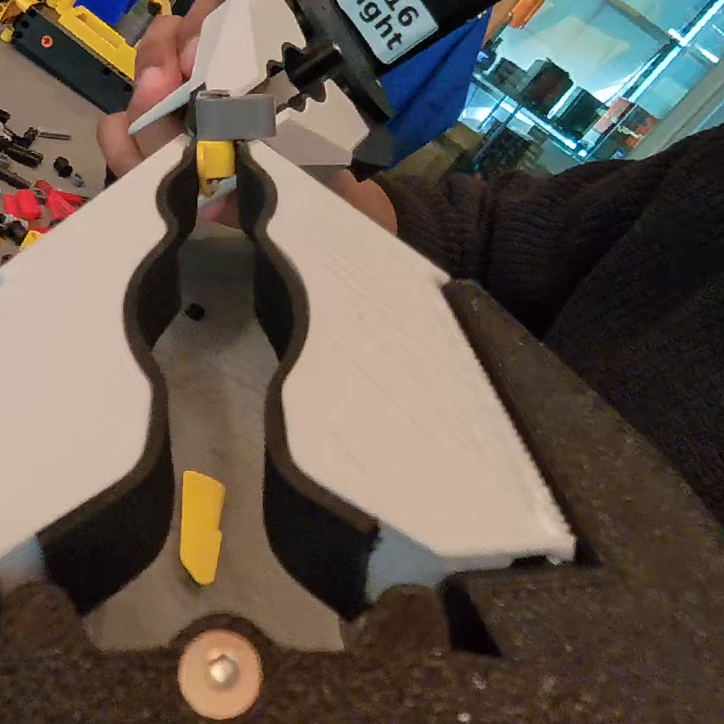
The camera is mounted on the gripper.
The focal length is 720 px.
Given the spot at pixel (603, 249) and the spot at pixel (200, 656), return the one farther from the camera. spot at pixel (603, 249)
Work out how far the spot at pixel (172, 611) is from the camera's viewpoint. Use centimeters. 19.8
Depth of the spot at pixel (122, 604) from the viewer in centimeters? 18.8
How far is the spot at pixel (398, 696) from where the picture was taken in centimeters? 5.8
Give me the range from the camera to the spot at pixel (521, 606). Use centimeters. 6.9
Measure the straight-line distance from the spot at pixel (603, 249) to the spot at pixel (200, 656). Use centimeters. 38.6
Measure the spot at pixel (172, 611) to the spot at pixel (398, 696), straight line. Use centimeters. 15.6
